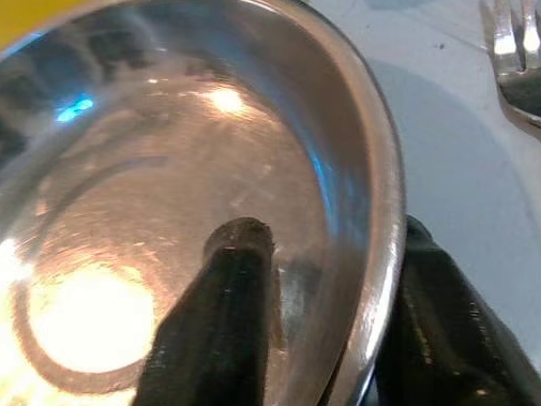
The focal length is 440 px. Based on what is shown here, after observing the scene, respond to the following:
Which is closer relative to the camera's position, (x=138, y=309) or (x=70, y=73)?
(x=138, y=309)

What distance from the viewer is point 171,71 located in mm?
155

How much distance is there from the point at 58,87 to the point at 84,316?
0.290 feet

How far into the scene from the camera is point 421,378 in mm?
61

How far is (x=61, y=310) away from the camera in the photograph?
14.0cm

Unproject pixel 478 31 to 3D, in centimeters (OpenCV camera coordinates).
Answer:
(6.4, -5.3, 13.4)

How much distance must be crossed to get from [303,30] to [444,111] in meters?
0.049

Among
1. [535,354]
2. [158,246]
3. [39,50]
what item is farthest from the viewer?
[39,50]

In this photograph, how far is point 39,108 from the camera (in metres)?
0.167

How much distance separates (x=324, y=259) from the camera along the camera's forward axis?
0.361 feet

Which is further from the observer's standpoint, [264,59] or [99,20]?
[99,20]

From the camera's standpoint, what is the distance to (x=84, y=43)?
160 mm

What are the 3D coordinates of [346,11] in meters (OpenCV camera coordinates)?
(0.029, -0.073, 0.165)

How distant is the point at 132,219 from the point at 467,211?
0.102 m

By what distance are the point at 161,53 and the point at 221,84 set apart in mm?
25

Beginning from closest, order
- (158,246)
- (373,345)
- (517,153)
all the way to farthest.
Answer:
(373,345) < (517,153) < (158,246)

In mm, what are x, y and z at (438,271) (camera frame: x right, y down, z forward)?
(27, 11, 69)

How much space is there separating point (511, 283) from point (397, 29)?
95 mm

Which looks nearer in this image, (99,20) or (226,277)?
(226,277)

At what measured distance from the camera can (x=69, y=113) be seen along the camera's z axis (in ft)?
0.555

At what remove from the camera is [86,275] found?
14.1 centimetres

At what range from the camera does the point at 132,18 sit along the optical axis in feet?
0.487

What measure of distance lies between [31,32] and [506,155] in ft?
0.554
